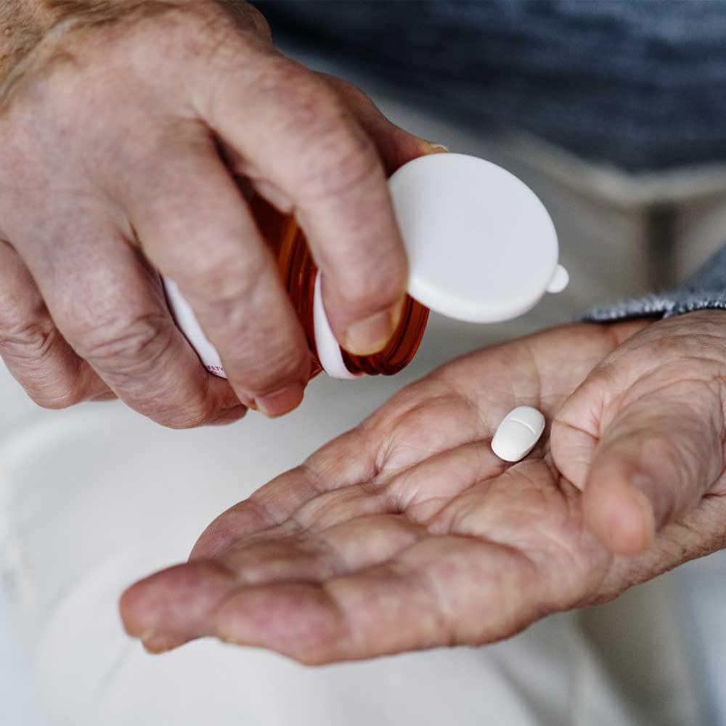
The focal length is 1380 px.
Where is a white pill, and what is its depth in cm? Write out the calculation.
Pixel: (518, 433)
Endpoints: (499, 457), (536, 409)
Size in pixels = sqrt((536 - 499)^2 + (457 - 409)^2) = 61 px
Real size: about 1.3 cm
Depth = focal length * real size / size in pixels = 1380 * 1.3 / 61 = 29.4 cm
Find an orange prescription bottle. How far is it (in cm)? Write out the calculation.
Pixel: (446, 261)
Endpoints: (184, 334), (550, 221)
Size in pixels = sqrt((550 - 184)^2 + (334 - 221)^2) = 383 px
Real size: about 8.0 cm
Depth = focal length * real size / size in pixels = 1380 * 8.0 / 383 = 28.8 cm
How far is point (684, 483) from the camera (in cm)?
25.9
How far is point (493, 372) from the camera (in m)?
0.332
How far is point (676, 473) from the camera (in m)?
0.257
